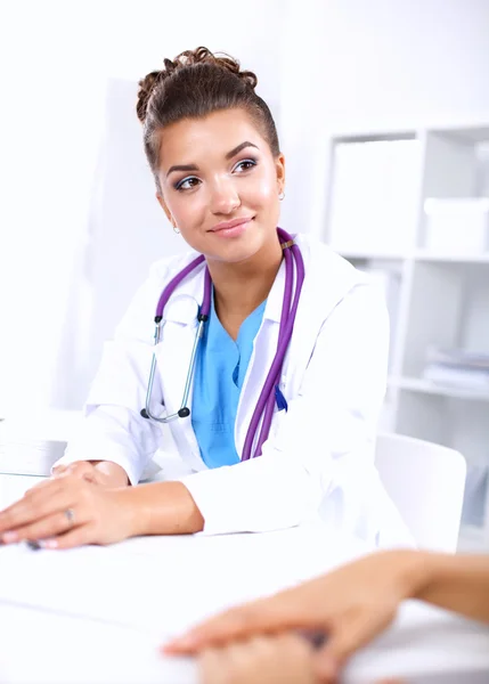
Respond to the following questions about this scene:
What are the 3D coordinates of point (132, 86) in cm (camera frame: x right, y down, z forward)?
(-46, -105, 355)

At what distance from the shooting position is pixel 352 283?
135cm

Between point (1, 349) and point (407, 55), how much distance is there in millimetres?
2186

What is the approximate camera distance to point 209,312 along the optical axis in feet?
4.97

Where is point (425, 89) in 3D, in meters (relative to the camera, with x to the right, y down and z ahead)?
(0.78, -1.09, 3.71)

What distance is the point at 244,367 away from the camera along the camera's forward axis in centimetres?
146

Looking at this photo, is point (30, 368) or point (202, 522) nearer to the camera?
point (202, 522)

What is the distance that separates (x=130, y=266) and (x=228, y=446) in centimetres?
218

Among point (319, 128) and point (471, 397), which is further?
point (319, 128)

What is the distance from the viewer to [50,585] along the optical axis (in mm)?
791

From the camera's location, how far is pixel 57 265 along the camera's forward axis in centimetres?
368

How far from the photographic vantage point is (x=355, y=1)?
4.04 meters

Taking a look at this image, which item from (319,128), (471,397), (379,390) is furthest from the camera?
(319,128)

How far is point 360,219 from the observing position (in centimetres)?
328

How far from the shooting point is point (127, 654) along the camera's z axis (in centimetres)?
65

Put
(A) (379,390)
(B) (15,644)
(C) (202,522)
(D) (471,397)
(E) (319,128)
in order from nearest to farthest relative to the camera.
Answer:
1. (B) (15,644)
2. (C) (202,522)
3. (A) (379,390)
4. (D) (471,397)
5. (E) (319,128)

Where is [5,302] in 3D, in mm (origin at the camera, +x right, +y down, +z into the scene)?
(-1020, -168, 3672)

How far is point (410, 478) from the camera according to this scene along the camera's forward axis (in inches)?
55.2

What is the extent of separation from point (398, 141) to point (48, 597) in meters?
2.64

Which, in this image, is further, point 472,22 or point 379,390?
point 472,22

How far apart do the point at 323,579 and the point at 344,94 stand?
367 centimetres

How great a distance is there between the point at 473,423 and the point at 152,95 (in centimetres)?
210

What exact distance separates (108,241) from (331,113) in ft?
4.45
